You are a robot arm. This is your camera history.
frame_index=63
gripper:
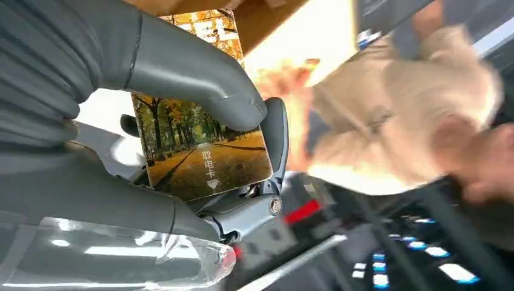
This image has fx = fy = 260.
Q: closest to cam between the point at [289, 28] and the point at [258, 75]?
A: The point at [289, 28]
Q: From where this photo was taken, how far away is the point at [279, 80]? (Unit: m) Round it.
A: About 0.51 meters
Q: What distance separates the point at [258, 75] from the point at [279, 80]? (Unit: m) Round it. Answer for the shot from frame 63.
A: About 0.05 meters
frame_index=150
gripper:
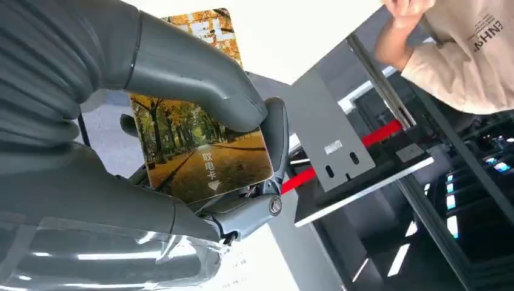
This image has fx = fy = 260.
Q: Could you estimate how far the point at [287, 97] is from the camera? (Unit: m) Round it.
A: About 1.15 meters
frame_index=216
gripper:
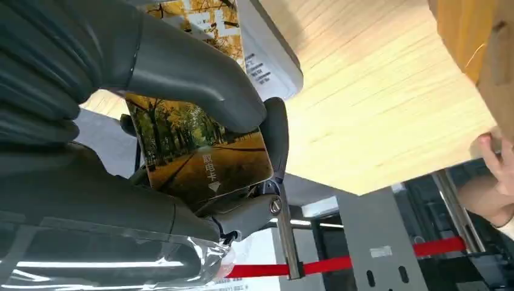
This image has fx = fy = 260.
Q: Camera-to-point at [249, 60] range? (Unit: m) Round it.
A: About 0.13 meters
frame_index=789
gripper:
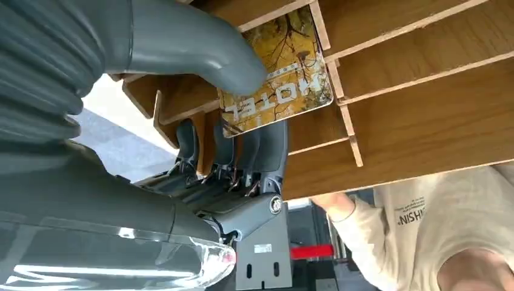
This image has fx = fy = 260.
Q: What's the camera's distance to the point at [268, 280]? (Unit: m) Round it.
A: About 0.93 meters
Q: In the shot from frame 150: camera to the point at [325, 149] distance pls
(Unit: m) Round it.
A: About 1.02 meters
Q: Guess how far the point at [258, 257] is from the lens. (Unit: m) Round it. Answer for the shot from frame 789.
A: About 0.98 meters
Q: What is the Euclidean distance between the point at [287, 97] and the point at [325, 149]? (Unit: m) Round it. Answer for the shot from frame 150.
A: About 0.29 meters
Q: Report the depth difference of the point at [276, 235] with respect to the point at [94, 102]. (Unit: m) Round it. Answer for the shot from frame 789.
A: About 0.74 meters
